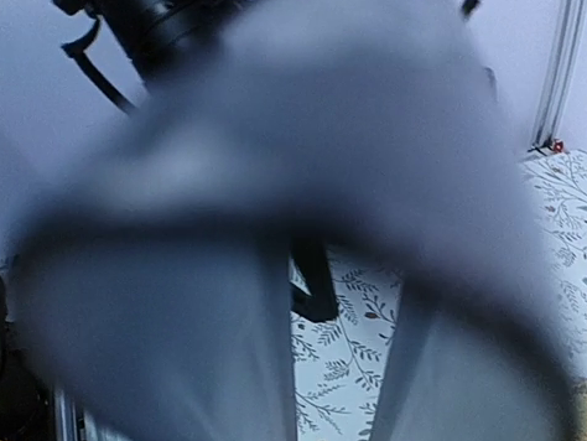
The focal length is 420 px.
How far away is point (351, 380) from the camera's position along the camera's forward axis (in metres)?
0.304

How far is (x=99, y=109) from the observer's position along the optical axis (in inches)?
15.25

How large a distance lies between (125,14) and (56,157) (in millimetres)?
300

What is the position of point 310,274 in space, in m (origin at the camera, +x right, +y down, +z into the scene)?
(0.007, 0.024, 0.184)

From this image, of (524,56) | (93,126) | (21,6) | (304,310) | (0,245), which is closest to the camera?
(304,310)

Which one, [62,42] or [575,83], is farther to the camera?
[575,83]

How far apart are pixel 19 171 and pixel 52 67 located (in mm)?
121

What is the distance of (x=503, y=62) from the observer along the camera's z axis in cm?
51.9

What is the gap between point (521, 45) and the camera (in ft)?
1.683

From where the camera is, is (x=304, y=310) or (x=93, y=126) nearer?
(x=304, y=310)

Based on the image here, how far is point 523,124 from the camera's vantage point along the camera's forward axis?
60.4 centimetres

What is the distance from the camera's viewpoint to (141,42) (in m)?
0.163

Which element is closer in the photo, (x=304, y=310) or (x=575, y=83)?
(x=304, y=310)

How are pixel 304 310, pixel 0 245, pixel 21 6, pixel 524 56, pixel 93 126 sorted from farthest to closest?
pixel 524 56, pixel 0 245, pixel 93 126, pixel 21 6, pixel 304 310

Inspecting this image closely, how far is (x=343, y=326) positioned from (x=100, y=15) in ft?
0.945

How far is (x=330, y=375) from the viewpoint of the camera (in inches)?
12.15

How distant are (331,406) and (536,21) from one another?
575 millimetres

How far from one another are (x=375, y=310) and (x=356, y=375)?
0.225 feet

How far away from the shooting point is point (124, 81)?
38.7cm

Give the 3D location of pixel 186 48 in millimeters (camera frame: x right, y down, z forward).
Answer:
(-45, -71, 162)

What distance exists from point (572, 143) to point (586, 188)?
14.5cm

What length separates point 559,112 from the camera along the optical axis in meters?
0.584

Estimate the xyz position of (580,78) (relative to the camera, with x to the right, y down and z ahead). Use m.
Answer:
(0.445, -0.227, 0.529)
